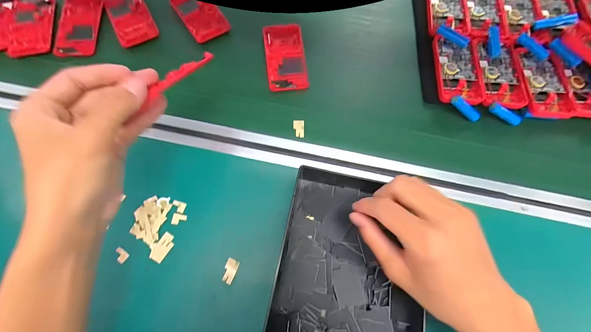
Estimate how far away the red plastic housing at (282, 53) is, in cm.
43.5
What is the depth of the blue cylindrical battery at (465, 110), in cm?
39.6
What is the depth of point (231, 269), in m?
0.328
